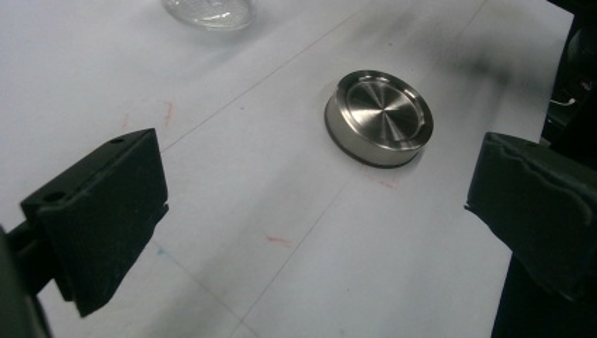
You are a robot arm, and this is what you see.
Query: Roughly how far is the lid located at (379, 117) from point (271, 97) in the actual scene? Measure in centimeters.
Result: 7.5 cm.
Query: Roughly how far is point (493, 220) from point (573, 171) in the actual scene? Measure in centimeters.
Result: 2.1 cm.
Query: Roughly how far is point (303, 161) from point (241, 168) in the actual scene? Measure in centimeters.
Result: 3.9 cm.
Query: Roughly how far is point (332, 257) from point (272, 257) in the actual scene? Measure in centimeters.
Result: 3.3 cm.
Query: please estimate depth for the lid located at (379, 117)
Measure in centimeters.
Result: 20.4 cm.
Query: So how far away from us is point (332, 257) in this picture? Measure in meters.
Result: 0.165 m.
